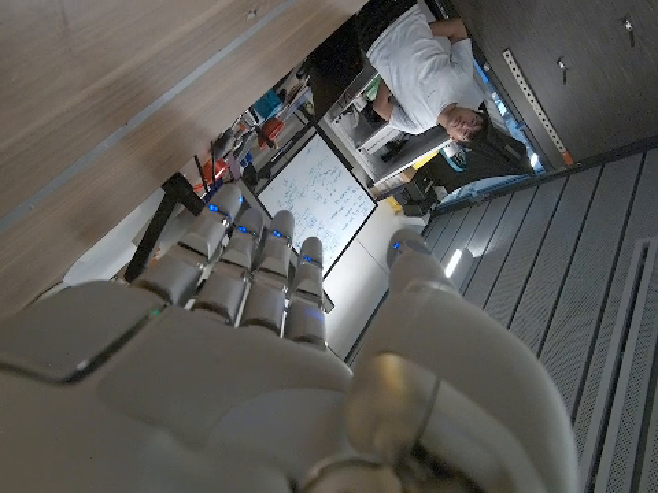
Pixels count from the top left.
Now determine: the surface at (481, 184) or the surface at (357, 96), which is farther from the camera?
surface at (481, 184)

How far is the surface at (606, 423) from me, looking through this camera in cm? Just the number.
118

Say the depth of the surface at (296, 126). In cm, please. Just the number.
217

